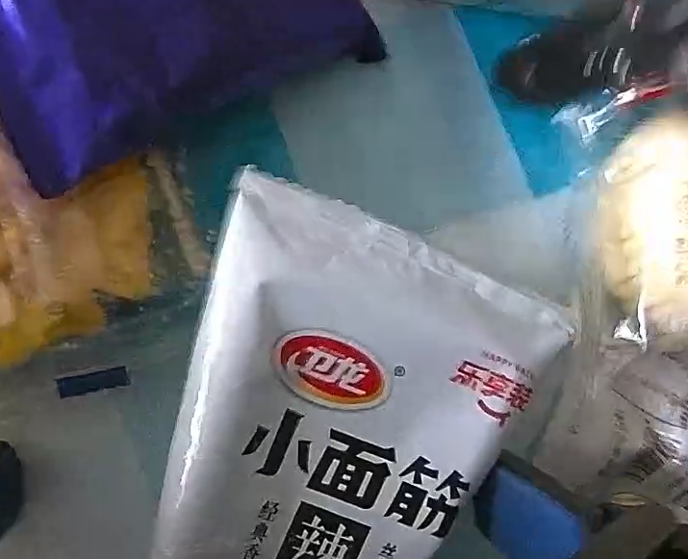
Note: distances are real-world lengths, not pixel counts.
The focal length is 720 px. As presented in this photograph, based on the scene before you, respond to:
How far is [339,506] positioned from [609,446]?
82mm

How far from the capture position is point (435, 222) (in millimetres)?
166

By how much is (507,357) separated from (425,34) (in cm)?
9.5

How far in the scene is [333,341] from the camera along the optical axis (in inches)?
4.44

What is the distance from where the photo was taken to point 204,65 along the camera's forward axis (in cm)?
13.3

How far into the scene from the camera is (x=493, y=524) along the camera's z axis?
0.411 feet

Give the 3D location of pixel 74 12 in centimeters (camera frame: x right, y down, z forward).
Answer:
(-4.9, -5.0, 12.0)

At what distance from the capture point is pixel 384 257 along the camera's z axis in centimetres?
11.3

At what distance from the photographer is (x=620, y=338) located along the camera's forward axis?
0.546 feet

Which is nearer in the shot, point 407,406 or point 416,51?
point 407,406

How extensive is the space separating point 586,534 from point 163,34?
113mm

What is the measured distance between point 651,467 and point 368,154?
0.10 m

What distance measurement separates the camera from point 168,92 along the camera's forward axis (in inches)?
5.06

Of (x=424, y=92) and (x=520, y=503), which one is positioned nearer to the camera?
(x=520, y=503)

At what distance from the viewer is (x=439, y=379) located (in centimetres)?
11.6

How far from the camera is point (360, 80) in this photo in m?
0.17

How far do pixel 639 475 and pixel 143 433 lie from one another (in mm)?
120

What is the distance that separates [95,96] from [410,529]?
9.5 cm

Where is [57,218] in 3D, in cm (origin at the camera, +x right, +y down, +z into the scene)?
(-5.2, -1.1, 12.5)

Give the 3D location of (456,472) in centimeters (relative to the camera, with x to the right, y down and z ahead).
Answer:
(2.0, 3.3, 11.9)
